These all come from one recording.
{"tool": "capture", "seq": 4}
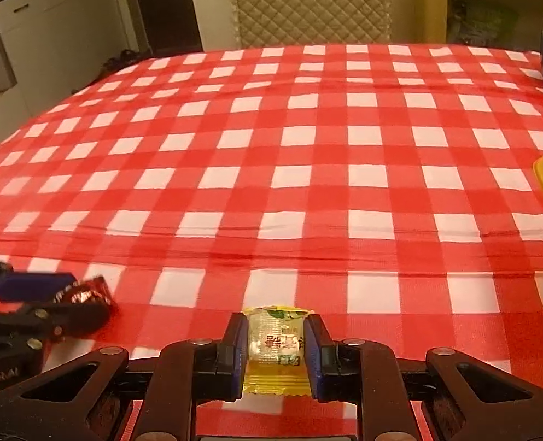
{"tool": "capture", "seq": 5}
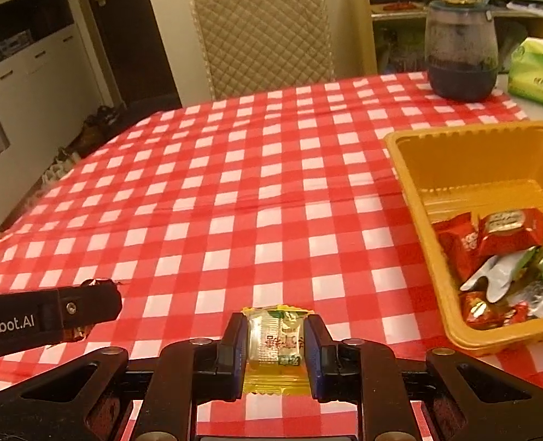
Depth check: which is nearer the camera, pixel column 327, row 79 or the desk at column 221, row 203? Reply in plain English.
Comparing pixel column 327, row 79 with the desk at column 221, row 203, the nearer to the camera is the desk at column 221, row 203.
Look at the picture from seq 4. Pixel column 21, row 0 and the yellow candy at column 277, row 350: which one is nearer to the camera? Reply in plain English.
When pixel column 21, row 0 and the yellow candy at column 277, row 350 are compared by distance to the camera, the closer is the yellow candy at column 277, row 350.
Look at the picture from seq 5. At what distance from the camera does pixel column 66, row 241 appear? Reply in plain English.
Relative to the camera, pixel column 66, row 241 sits at a depth of 19.8 inches.
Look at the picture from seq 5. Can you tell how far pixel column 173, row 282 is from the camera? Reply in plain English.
Pixel column 173, row 282 appears at a camera distance of 16.0 inches.
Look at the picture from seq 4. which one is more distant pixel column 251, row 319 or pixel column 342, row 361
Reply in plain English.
Comparing pixel column 342, row 361 and pixel column 251, row 319, the more distant object is pixel column 251, row 319.
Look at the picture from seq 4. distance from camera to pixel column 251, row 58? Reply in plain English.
As far as I can tell, pixel column 251, row 58 is 19.7 inches from the camera.
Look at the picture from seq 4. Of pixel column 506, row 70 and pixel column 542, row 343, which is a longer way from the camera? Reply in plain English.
From the camera's viewpoint, the farther of pixel column 506, row 70 and pixel column 542, row 343 is pixel column 506, row 70.
